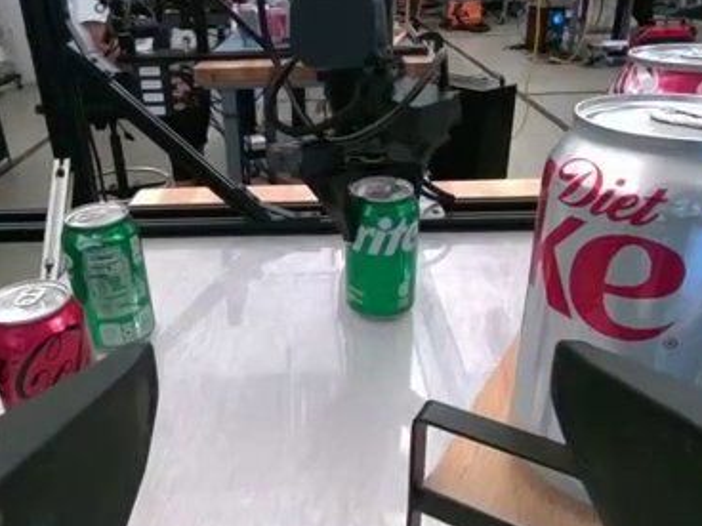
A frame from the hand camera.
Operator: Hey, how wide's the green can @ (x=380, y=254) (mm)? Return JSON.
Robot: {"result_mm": 66}
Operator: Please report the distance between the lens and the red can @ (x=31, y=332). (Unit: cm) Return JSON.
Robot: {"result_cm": 38.4}
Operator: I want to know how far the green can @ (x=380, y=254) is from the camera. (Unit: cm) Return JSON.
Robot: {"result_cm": 56.5}
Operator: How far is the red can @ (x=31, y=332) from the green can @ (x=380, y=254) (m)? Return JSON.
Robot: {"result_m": 0.306}
